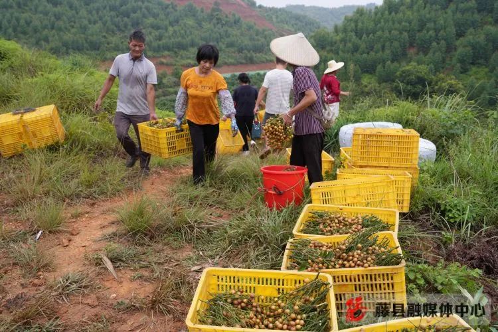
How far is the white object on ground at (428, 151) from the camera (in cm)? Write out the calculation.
Endpoints: (421, 137), (421, 162)
True size ≈ 31.1 cm
Size in pixels = 162 − 137 = 25 px
Focal length ≈ 430 px
Depth = focal length × true size / size in pixels = 430 × 31.1 / 25 = 534.9 cm
